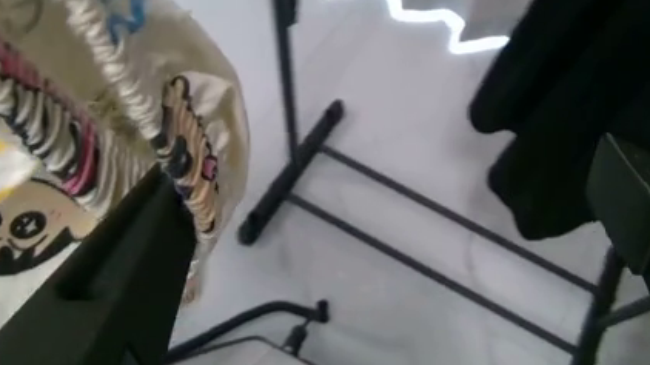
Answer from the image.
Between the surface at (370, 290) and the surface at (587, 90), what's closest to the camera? surface at (587, 90)
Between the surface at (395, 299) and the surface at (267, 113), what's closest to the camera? surface at (395, 299)
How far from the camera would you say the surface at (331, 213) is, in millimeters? 1118
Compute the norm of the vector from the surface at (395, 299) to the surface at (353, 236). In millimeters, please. 161
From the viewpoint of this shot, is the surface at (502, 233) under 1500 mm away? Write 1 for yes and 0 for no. 1
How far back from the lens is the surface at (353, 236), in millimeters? 1092
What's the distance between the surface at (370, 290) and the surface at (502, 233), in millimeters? 320
